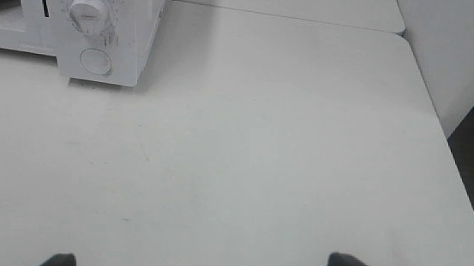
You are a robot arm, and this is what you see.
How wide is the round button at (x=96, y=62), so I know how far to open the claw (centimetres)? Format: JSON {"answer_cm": 3.5}
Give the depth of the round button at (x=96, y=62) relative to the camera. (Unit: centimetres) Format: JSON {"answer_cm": 49.3}
